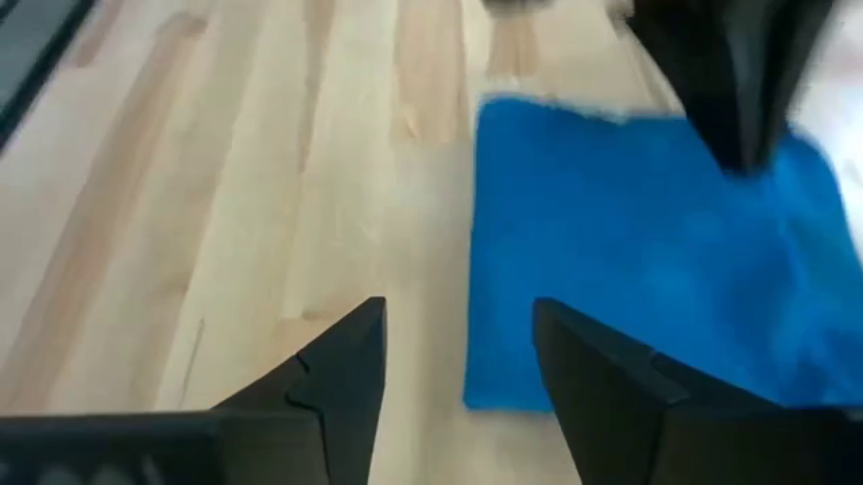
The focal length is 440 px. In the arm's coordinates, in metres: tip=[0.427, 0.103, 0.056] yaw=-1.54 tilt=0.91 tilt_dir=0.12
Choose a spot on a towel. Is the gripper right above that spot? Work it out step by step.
Towel: pixel (647, 243)
Where the gripper would land: (478, 380)
Error right in the picture: about 0.075 m
Error up in the picture: about 0.056 m
Picture right, in the arm's axes = (cos(yaw), sin(yaw)) = (cos(-1.54), sin(-1.54)) = (0.031, -1.000)
Picture up, in the arm's axes = (-sin(yaw), cos(yaw)) = (1.000, 0.031)
Move = error right * picture right + error up * picture up = 0.075 * (0.031, -1.000) + 0.056 * (1.000, 0.031) = (0.058, -0.073) m
Goal = tip + move = (0.427, 0.103) + (0.058, -0.073) = (0.485, 0.030) m
Distance to move = sqrt(0.058^2 + (-0.073)^2) = 0.093 m
Lined up (within 0.02 m)? 0.093 >= 0.02, so no
